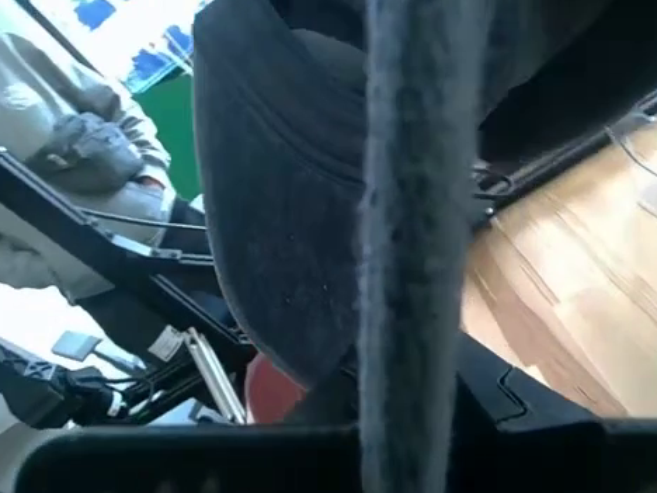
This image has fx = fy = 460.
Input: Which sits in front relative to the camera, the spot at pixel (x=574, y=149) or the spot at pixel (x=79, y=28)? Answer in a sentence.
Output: Between the spot at pixel (x=574, y=149) and the spot at pixel (x=79, y=28), the one that comes first in depth is the spot at pixel (x=574, y=149).
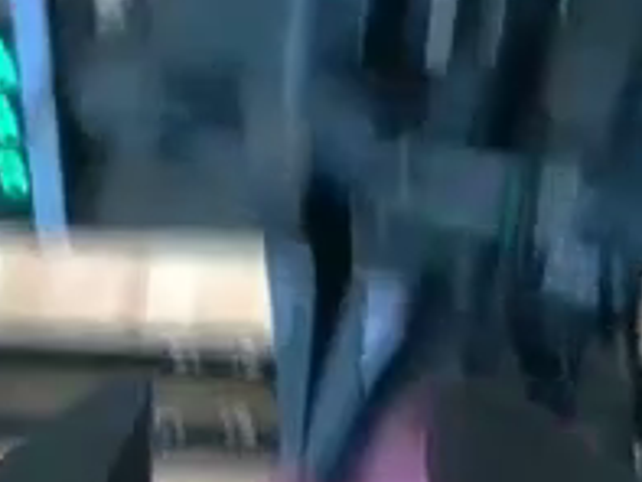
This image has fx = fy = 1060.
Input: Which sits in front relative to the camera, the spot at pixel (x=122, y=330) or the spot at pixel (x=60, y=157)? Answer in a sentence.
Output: Between the spot at pixel (x=122, y=330) and the spot at pixel (x=60, y=157), the one that comes first in depth is the spot at pixel (x=122, y=330).
